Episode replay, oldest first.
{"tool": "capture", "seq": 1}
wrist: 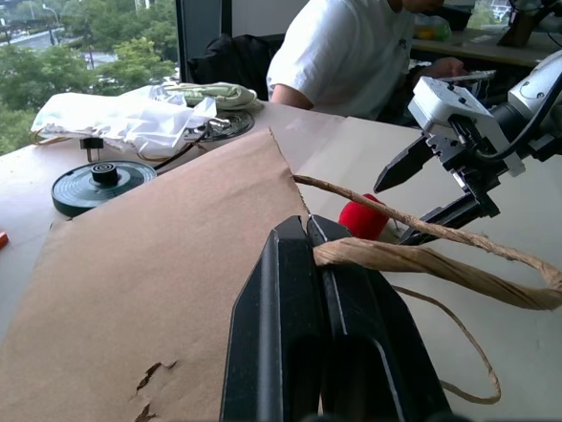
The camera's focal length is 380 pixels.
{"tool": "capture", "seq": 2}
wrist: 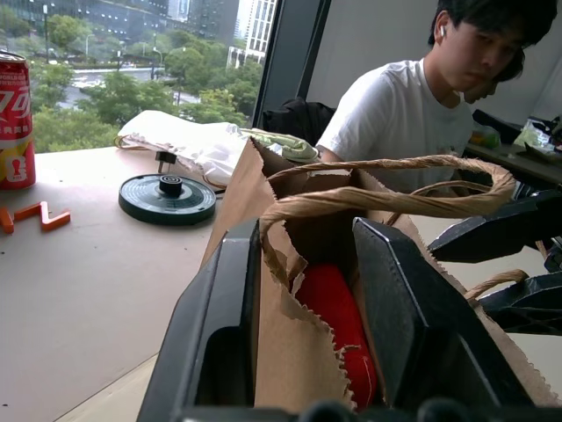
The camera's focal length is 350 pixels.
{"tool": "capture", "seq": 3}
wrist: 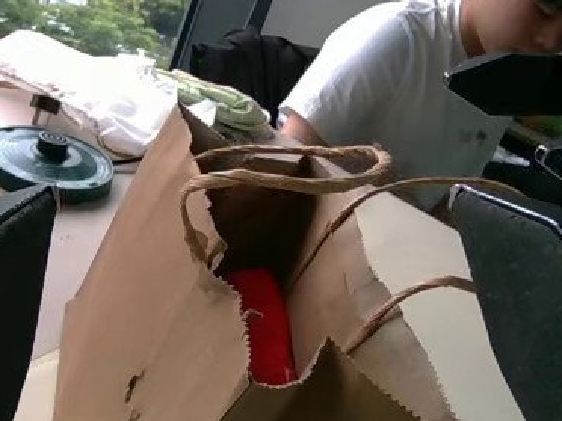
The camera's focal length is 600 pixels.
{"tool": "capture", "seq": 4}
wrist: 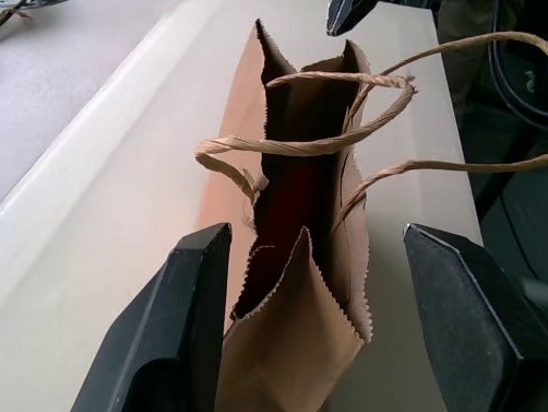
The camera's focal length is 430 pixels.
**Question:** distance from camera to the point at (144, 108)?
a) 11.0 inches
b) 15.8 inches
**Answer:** b) 15.8 inches

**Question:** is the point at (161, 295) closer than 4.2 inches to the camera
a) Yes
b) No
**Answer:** a) Yes

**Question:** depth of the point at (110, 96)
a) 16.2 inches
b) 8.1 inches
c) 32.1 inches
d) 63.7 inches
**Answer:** a) 16.2 inches

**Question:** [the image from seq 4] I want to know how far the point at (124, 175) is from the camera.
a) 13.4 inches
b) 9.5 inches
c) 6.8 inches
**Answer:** a) 13.4 inches

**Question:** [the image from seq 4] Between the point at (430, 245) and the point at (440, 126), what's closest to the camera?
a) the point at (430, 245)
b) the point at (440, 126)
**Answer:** a) the point at (430, 245)

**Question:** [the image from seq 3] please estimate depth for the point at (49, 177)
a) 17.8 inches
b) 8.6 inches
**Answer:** a) 17.8 inches

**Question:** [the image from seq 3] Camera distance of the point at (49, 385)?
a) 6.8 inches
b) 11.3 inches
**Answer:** b) 11.3 inches

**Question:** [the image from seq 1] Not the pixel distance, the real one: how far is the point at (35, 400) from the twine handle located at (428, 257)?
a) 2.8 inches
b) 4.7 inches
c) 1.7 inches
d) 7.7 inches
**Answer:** b) 4.7 inches

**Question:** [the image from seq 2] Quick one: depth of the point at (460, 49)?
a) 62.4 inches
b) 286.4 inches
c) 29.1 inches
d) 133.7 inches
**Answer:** c) 29.1 inches

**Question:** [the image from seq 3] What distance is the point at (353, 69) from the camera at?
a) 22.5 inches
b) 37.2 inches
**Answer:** b) 37.2 inches

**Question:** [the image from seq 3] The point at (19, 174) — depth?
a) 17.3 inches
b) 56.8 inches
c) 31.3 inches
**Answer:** a) 17.3 inches

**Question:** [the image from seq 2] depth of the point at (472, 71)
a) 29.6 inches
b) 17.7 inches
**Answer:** a) 29.6 inches

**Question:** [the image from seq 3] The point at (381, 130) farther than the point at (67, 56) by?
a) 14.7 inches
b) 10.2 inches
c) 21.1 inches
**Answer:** a) 14.7 inches

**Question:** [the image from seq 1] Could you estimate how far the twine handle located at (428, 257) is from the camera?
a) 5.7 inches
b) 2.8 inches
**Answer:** b) 2.8 inches

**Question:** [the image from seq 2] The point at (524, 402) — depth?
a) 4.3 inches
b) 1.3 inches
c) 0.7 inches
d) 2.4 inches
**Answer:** d) 2.4 inches

